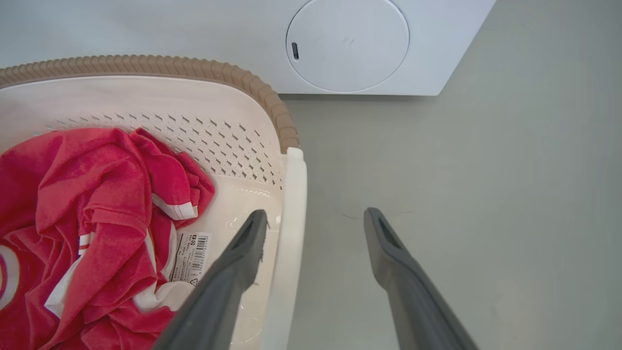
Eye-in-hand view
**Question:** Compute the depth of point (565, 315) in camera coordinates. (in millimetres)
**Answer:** Point (565, 315) sits about 205 millimetres away.

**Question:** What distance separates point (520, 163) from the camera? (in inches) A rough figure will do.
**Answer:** 10 inches or so.

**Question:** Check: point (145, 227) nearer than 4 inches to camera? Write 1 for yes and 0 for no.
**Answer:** 0

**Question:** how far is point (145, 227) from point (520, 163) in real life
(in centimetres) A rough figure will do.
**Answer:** approx 37 centimetres

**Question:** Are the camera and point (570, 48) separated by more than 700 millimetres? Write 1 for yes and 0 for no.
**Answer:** 0

